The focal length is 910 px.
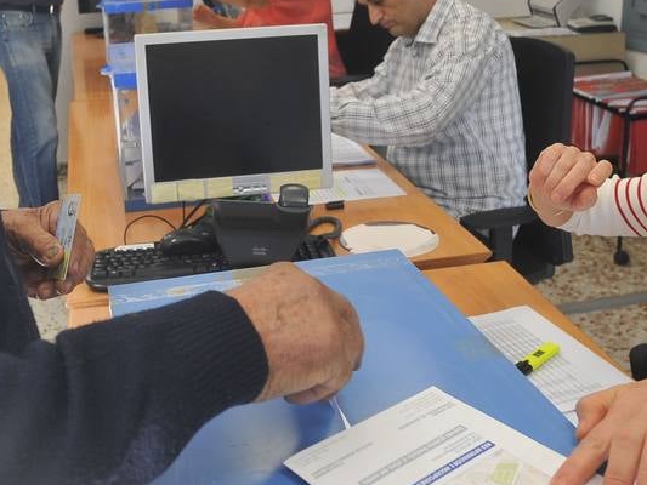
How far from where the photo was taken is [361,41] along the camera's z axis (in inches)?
174

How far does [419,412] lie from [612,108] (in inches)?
127

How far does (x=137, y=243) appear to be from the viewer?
1904mm

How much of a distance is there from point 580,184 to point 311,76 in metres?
0.71

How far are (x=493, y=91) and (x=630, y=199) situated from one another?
96 cm

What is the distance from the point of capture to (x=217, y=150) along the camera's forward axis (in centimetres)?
194

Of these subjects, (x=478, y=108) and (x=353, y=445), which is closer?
(x=353, y=445)

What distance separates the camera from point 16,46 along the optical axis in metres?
3.81

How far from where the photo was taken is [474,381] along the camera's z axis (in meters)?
0.84

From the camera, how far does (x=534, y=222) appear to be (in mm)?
2404

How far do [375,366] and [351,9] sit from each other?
14.7ft

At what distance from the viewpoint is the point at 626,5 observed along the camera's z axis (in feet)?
13.9

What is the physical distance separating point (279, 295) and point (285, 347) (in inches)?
1.8

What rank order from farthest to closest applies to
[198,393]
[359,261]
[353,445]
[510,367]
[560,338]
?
[560,338] → [359,261] → [510,367] → [353,445] → [198,393]

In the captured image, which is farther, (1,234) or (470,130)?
(470,130)

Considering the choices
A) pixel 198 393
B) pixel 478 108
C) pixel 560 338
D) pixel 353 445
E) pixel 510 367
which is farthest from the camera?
pixel 478 108

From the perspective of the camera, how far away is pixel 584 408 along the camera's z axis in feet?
2.57

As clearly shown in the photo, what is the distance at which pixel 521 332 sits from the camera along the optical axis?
1477 millimetres

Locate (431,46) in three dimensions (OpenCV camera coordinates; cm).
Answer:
(31, -57, 258)

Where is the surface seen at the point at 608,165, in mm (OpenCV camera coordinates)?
(415, -116, 1348)

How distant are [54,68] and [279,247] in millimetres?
2801

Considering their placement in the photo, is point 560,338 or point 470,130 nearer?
point 560,338

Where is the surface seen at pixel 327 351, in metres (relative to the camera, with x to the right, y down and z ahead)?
(0.00, 0.08, 0.70)
